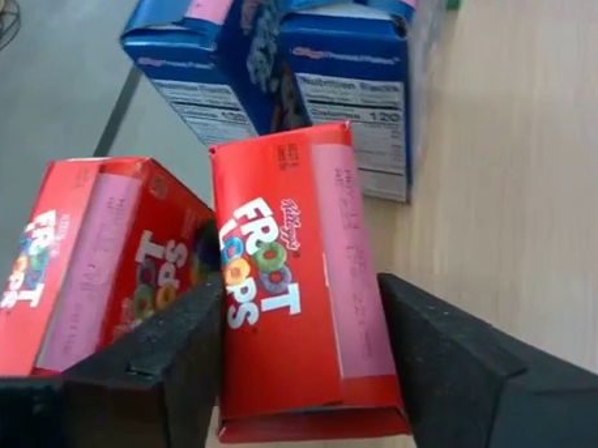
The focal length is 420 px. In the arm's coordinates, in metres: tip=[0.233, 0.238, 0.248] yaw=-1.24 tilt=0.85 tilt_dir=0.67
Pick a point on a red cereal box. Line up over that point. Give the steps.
Red cereal box: pixel (310, 383)
Spot straight below the gripper: (302, 290)
Error right in the picture ≈ 0.005 m
Error up in the picture ≈ -0.024 m
Picture right, in the arm's axes = (cos(yaw), sin(yaw)) = (cos(-1.24), sin(-1.24)) = (0.325, -0.946)
Picture up, in the arm's axes = (-sin(yaw), cos(yaw)) = (0.946, 0.325)
Move = error right * picture right + error up * picture up = 0.005 * (0.325, -0.946) + (-0.024) * (0.946, 0.325) = (-0.021, -0.013) m
New position = tip + move = (0.233, 0.238) + (-0.021, -0.013) = (0.212, 0.225) m
Length of the move = sqrt((-0.021)^2 + (-0.013)^2) = 0.025 m
Lined up to begin with (within 0.02 m)? 0.025 >= 0.02, so no
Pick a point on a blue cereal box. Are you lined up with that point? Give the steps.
Blue cereal box: pixel (359, 29)
Spot straight below the gripper: (302, 290)
Error right in the picture ≈ 0.024 m
Error up in the picture ≈ 0.068 m
Picture right, in the arm's axes = (cos(yaw), sin(yaw)) = (cos(-1.24), sin(-1.24)) = (0.325, -0.946)
Picture up, in the arm's axes = (-sin(yaw), cos(yaw)) = (0.946, 0.325)
Move = error right * picture right + error up * picture up = 0.024 * (0.325, -0.946) + 0.068 * (0.946, 0.325) = (0.072, -0.001) m
New position = tip + move = (0.233, 0.238) + (0.072, -0.001) = (0.305, 0.237) m
Length of the move = sqrt(0.072^2 + (-0.001)^2) = 0.072 m
Lined up (within 0.02 m)? 0.072 >= 0.02, so no
